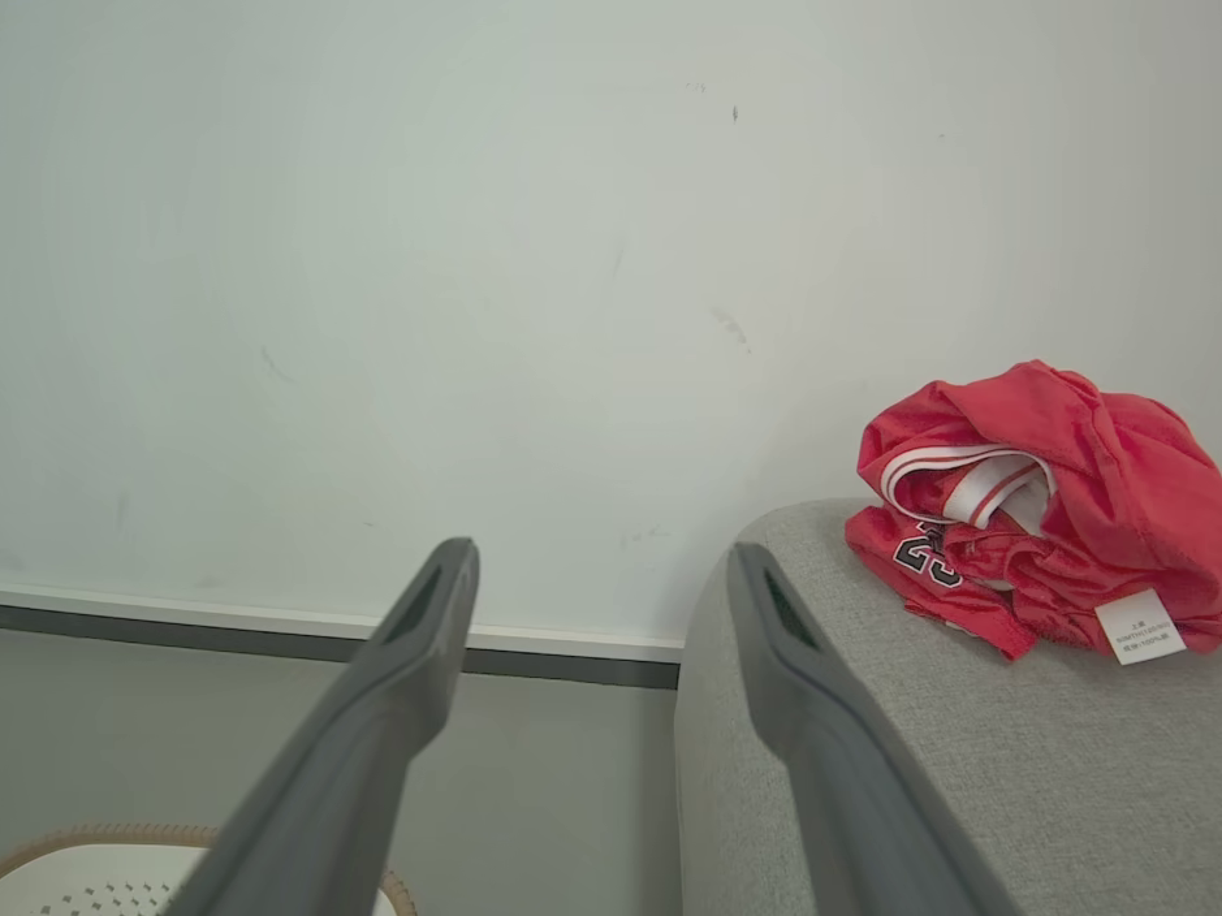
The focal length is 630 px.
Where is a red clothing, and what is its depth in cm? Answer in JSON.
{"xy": [1062, 514], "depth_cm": 29.7}
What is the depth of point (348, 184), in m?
0.518
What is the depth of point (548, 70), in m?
0.472
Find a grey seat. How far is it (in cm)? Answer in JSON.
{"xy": [1082, 782], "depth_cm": 24.7}
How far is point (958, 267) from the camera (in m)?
0.522
